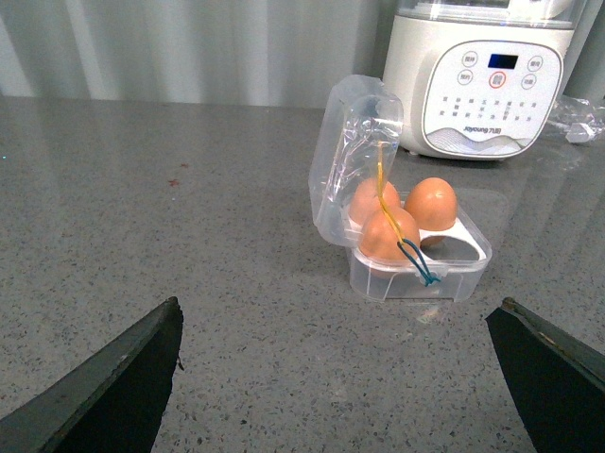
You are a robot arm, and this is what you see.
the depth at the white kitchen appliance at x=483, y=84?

0.426 m

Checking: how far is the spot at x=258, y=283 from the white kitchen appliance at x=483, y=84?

0.349 m

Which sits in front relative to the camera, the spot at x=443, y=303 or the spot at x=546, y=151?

the spot at x=443, y=303

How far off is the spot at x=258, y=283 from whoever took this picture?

0.276 m

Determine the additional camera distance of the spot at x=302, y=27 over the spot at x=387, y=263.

0.397 m

